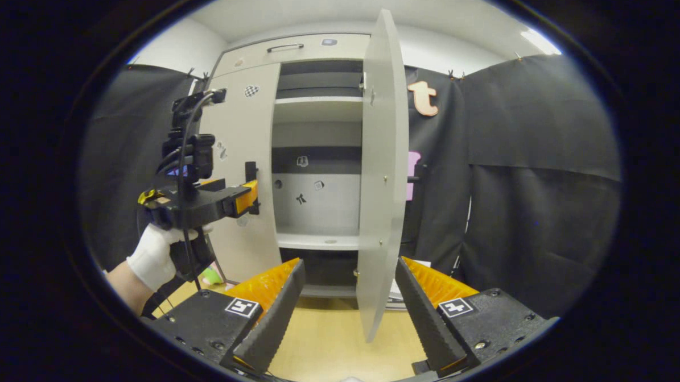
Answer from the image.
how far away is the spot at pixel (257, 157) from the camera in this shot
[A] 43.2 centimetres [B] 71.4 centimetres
[A] 43.2 centimetres
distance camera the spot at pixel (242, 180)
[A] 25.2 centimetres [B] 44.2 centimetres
[B] 44.2 centimetres
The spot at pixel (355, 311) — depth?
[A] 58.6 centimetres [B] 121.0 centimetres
[A] 58.6 centimetres
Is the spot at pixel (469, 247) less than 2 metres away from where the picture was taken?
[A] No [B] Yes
[B] Yes
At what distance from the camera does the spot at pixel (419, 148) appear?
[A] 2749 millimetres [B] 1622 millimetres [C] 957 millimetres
[C] 957 millimetres
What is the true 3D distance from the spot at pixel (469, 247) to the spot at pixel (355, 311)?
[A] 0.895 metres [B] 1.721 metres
[A] 0.895 metres
